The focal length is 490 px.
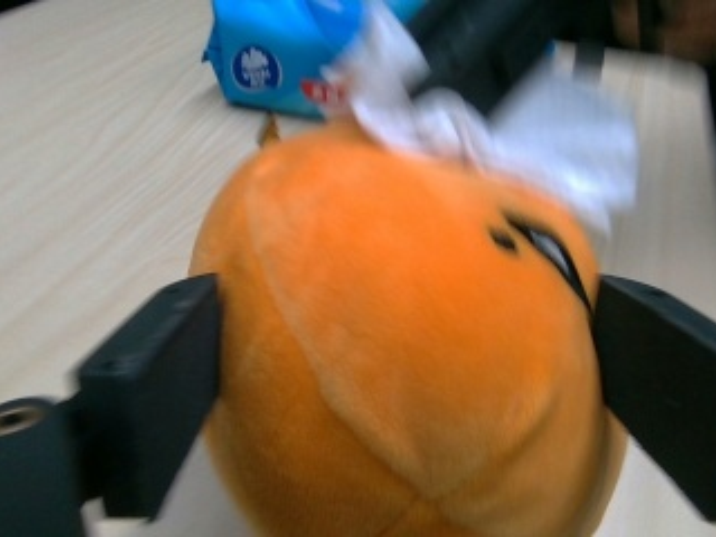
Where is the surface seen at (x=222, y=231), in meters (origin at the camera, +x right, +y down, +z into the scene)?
(-0.027, -0.007, 0.096)

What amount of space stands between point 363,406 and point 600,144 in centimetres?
9.6

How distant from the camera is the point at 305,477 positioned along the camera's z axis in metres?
0.075

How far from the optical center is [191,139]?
12.07 inches

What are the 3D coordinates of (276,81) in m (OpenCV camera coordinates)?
(-0.051, -0.117, 0.304)

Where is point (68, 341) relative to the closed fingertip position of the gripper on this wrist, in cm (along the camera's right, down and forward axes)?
(-13.1, 2.3, 8.8)

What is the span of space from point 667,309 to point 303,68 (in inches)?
10.40

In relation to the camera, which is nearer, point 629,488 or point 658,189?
point 629,488

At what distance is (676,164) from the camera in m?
0.292

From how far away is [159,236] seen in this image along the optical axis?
0.804 ft

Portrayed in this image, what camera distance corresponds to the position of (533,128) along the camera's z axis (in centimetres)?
12.1

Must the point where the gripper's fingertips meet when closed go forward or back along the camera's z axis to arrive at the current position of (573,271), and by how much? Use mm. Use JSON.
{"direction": "back", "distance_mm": 22}

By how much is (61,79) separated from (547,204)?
388mm

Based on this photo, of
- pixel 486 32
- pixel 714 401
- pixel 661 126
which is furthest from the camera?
pixel 661 126

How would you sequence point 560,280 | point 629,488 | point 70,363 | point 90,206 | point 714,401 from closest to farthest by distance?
point 714,401 → point 560,280 → point 629,488 → point 70,363 → point 90,206

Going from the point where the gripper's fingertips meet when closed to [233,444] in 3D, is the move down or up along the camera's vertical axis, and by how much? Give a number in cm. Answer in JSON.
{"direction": "down", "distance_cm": 2.2}

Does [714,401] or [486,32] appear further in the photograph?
[486,32]

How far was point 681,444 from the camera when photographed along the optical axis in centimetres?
7.1

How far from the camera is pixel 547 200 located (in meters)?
0.113

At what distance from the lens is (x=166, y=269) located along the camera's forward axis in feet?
0.751

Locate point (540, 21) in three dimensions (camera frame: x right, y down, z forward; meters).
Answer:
(0.042, -0.057, 0.111)

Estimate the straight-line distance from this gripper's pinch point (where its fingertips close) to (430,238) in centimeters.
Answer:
2.4

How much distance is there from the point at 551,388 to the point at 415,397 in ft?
0.074

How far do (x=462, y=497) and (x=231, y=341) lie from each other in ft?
0.148

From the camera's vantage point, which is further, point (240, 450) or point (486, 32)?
point (486, 32)

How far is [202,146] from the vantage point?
0.988 ft

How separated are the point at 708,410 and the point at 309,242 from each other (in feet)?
0.209
